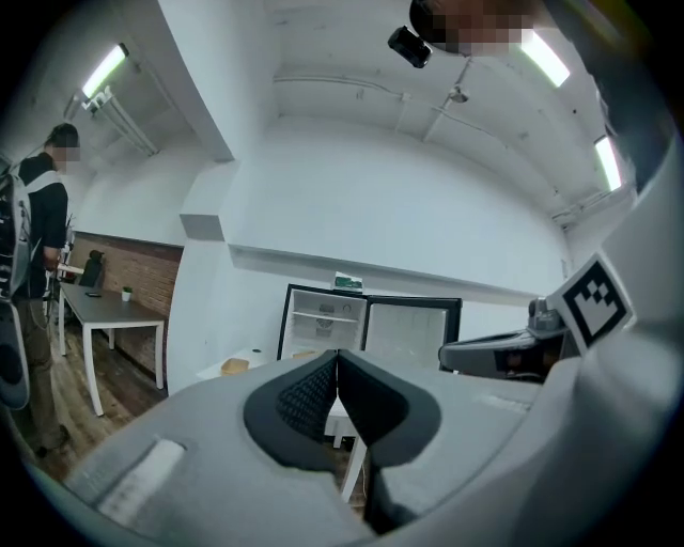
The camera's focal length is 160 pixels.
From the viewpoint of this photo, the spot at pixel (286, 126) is 132.6 centimetres away.
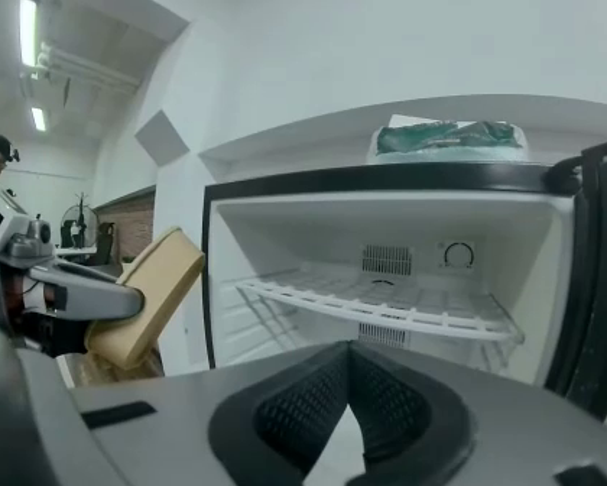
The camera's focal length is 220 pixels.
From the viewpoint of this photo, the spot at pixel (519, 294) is 13.8 centimetres away.
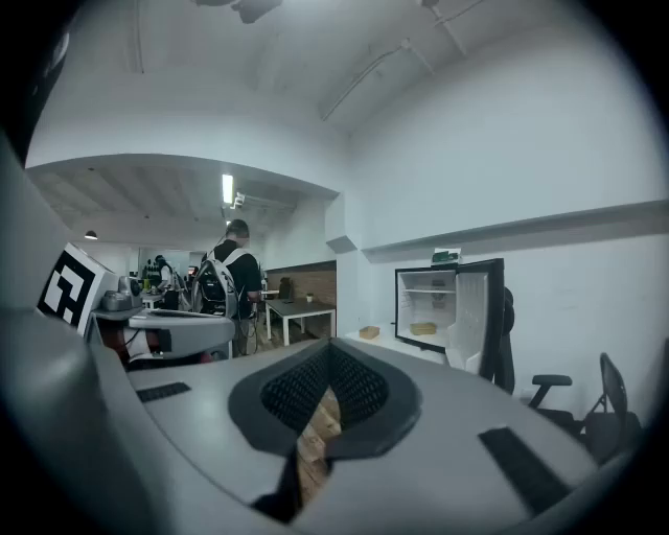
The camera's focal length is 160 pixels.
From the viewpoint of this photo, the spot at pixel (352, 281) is 175.4 centimetres away.
